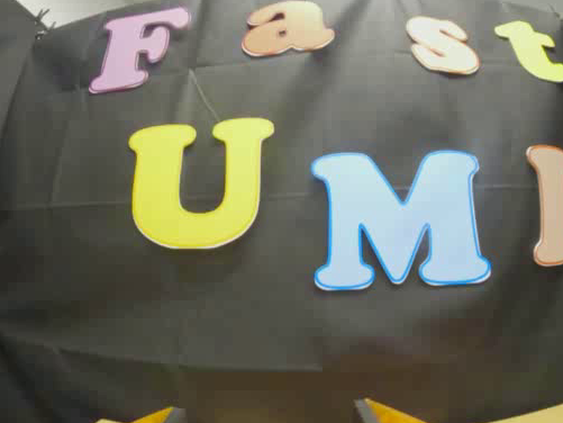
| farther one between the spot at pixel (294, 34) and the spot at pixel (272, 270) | spot at pixel (294, 34) |
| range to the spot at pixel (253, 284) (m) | 0.75 |
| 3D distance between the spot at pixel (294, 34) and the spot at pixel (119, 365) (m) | 1.19 |
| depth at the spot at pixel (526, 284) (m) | 0.69 |
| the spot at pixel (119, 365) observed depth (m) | 0.70 |
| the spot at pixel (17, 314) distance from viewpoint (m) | 0.76 |
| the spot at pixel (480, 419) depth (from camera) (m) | 0.62 |
